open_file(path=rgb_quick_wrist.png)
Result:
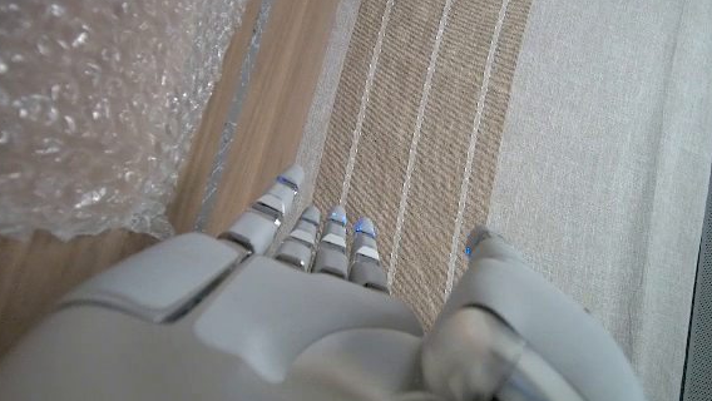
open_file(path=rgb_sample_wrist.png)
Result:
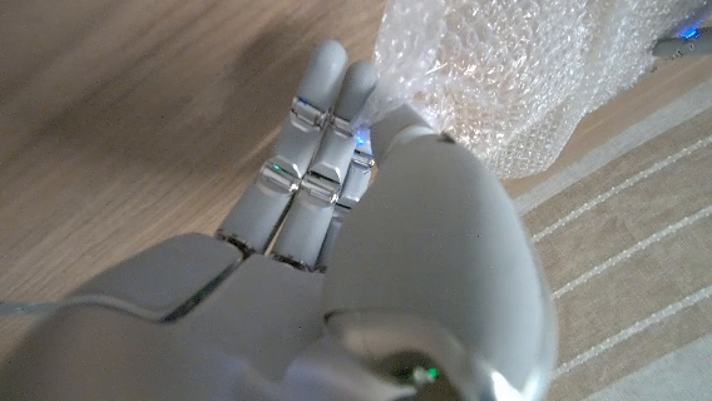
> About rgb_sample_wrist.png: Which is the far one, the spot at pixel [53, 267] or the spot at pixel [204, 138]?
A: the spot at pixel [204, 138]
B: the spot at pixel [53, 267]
B: the spot at pixel [53, 267]
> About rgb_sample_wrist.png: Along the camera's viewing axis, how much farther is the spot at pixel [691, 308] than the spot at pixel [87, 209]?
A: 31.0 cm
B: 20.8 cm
A: 31.0 cm
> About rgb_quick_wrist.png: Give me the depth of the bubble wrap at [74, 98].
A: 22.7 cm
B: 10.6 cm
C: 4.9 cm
B: 10.6 cm
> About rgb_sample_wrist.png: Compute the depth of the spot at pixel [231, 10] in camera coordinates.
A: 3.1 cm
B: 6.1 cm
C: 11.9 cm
C: 11.9 cm
